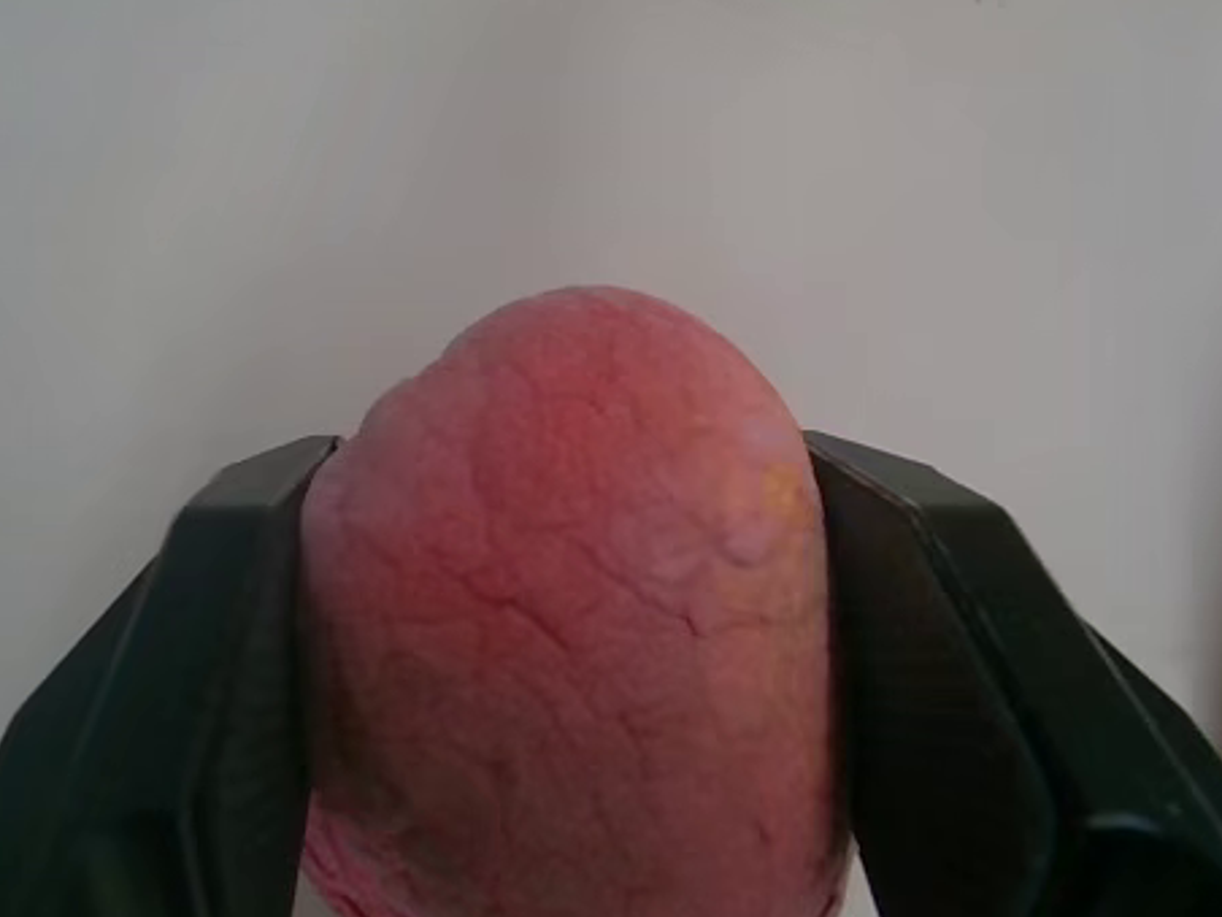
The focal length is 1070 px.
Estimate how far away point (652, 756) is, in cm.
6.7
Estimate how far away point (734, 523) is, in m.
0.07
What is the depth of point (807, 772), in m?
0.07
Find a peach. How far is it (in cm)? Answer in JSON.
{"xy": [574, 820], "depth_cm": 6.7}
